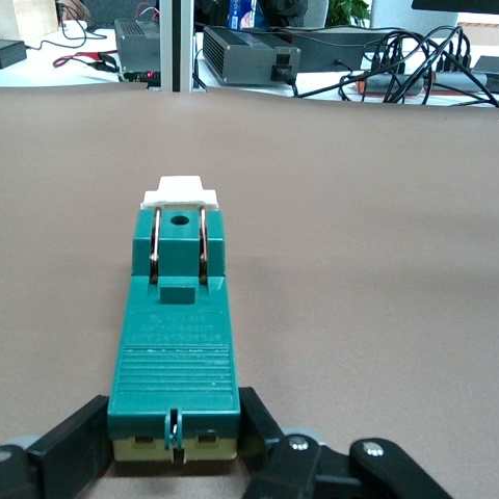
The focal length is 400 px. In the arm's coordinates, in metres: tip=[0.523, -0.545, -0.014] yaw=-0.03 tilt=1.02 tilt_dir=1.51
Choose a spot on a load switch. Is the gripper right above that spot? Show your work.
Load switch: pixel (178, 333)
Spot straight below the gripper: (175, 406)
Offset right in the image ≈ 0.001 m
Offset up in the image ≈ 0.010 m
Image right, in the arm's axes = (cos(yaw), sin(yaw)) = (cos(-0.03), sin(-0.03)) = (1.000, -0.030)
Image up, in the arm's axes = (-sin(yaw), cos(yaw)) = (0.030, 1.000)
Move = offset right × image right + offset up × image up = 0.001 × (1.000, -0.030) + 0.010 × (0.030, 1.000) = (0.001, 0.010) m
Target = tip + move = (0.523, -0.545) + (0.001, 0.010) = (0.524, -0.535) m
Distance to move = √(0.001² + 0.010²) = 0.010 m
Lined up (within 0.02 m)? 0.010 < 0.02, so yes
